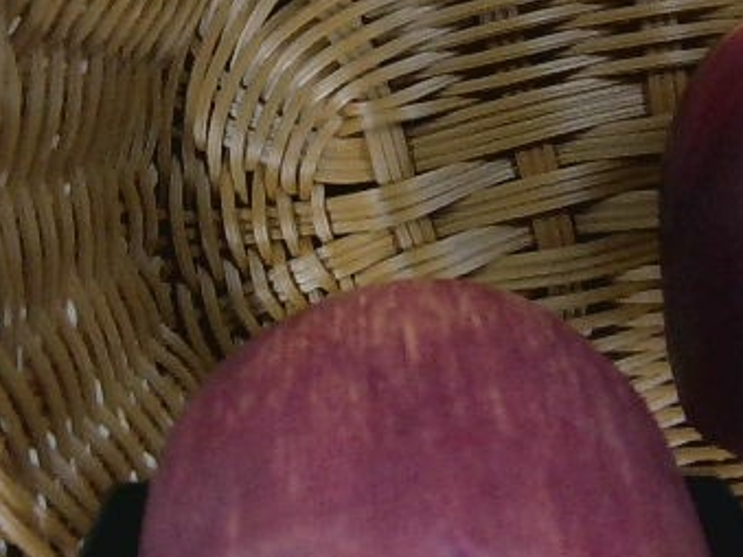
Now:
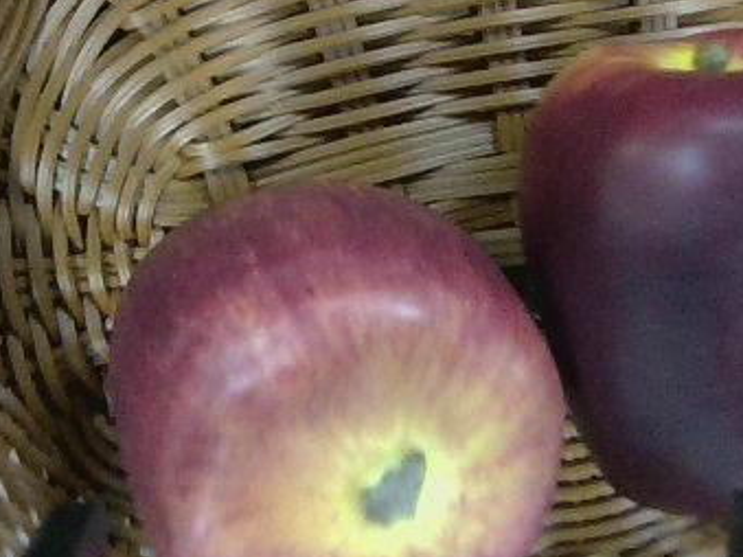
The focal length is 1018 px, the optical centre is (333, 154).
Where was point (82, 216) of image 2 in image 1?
[248, 171]
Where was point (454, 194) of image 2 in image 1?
[603, 154]
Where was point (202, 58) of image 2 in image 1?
[363, 21]
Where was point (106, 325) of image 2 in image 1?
[269, 276]
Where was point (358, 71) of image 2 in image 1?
[511, 33]
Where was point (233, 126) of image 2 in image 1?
[391, 86]
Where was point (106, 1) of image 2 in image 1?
out of view
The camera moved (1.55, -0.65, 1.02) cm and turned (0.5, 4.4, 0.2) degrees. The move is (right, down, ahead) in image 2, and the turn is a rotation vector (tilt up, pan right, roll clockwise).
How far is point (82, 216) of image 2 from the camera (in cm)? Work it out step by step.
Same point in image 1: (248, 171)
Lens distortion: small
Without the rotation = (248, 171) rotated by (-0.5, -4.4, -0.2) degrees = (169, 181)
Disparity in x = 169 - 82 = 87 px
Pixels from centre = 169 - 333 = -164 px
Depth = (focal length × move right - pixels from centre × move ahead) / disparity = (1018 × 1.55 - (-164) × 1.02) / 87 = (1577.9 - (-167.28)) / 87 = 1745.18 / 87 = 20.1 cm
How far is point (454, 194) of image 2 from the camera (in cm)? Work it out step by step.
Same point in image 1: (603, 154)
Lens distortion: small
Without the rotation = (603, 154) rotated by (-0.5, -4.4, -0.2) degrees = (521, 162)
Disparity in x = 521 - 454 = 67 px
Pixels from centre = 521 - 333 = 188 px
Depth = (focal length × move right - pixels from centre × move ahead) / disparity = (1018 × 1.55 - 188 × 1.02) / 67 = (1577.9 - 191.76) / 67 = 1386.14 / 67 = 20.7 cm
